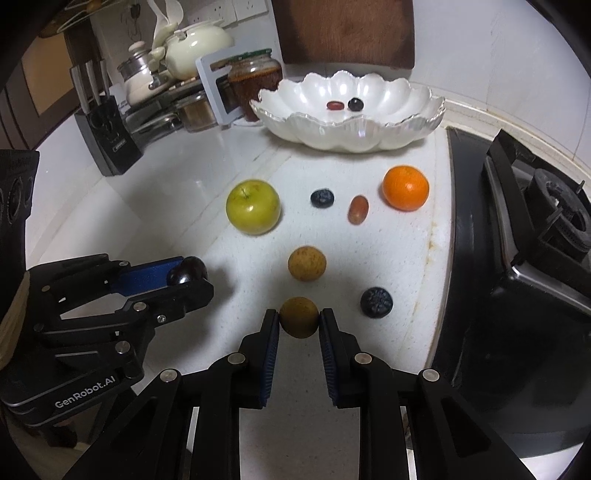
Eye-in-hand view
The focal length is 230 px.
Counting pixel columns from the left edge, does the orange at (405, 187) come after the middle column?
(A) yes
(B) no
A
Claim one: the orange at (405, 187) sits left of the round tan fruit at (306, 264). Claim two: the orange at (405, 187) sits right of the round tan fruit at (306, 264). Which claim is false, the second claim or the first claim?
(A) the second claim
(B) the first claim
B
